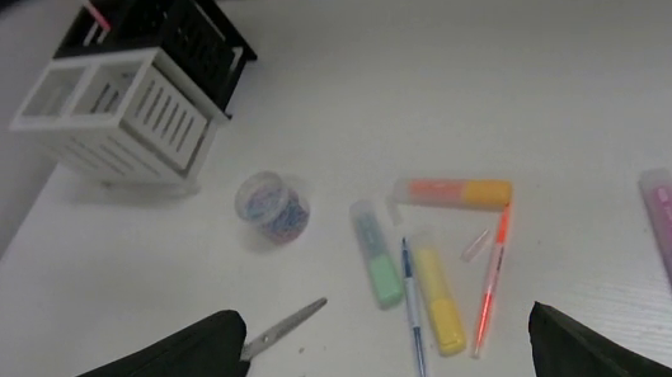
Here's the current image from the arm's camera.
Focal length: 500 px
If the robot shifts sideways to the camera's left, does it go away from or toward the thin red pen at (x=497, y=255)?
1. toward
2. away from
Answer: 2.
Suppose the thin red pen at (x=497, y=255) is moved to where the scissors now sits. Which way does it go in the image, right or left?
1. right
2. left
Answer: 2.
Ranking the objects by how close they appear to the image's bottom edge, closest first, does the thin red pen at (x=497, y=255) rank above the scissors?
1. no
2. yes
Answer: 1.
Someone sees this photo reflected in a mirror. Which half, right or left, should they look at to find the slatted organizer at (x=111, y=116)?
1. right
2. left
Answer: 1.
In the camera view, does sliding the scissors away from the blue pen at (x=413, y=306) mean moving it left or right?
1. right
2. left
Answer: 2.
